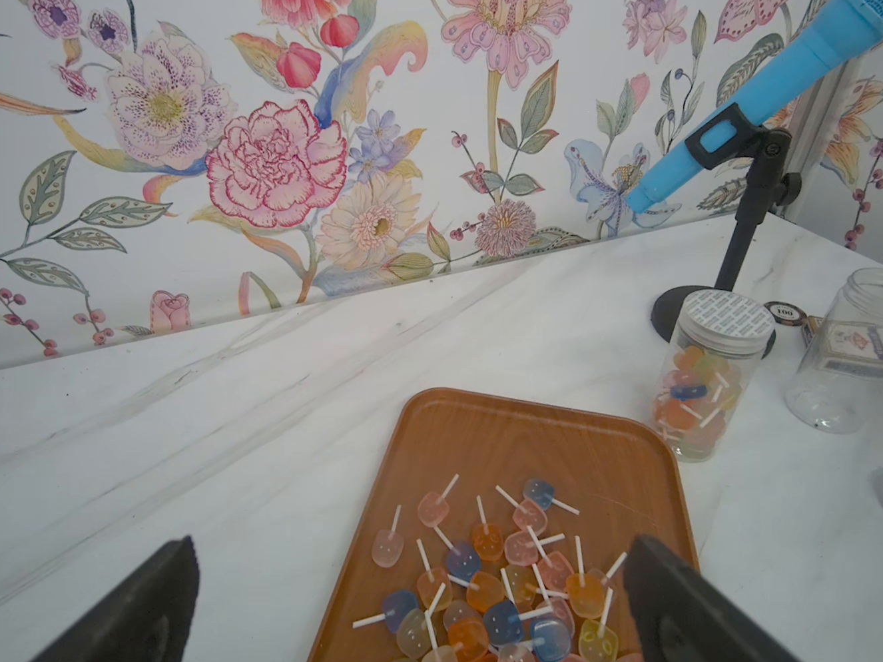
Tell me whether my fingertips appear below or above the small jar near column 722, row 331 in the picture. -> The fingertips appear below the small jar near column 722, row 331 in the picture.
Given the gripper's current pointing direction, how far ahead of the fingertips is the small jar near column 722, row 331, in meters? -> Around 0.196 meters forward.
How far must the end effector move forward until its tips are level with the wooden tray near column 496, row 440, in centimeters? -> Approximately 23.2 centimeters.
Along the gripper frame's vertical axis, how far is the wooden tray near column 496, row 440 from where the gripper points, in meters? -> Move 0.175 meters down.
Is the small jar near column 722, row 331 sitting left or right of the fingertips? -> Right, that's it.
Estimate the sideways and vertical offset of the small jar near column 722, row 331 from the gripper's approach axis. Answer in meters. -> The gripper should go 0.205 meters right and 0.056 meters down.
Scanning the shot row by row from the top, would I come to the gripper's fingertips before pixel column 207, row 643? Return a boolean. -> True.
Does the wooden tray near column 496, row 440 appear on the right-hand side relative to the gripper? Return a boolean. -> True
